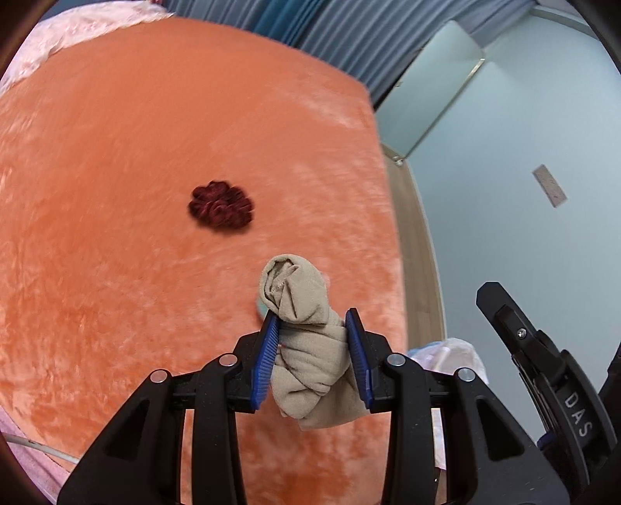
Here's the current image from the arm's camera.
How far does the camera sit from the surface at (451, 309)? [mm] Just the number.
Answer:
1106
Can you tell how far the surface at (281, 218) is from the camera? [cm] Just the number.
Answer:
35.2
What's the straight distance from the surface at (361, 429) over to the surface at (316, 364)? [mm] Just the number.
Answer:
225
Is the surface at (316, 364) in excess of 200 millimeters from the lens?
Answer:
no
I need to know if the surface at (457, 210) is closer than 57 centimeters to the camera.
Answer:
no
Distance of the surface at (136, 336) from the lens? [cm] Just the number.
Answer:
18.2
